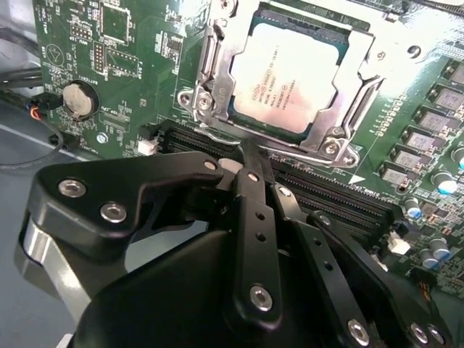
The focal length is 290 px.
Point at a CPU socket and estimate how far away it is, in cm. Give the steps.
Location: (291, 77)
Opposite edges: (202, 52), (377, 93)
Span in pixels = √((377 − 202)² + (93 − 52)²) = 180 px
True span ≈ 8.4 cm
Distance from the camera = focal length × true span ÷ span in pixels = 290 × 8.4 ÷ 180 = 13.5 cm
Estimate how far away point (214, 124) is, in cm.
15.9
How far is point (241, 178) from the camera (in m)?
0.113
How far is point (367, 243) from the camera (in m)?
0.170
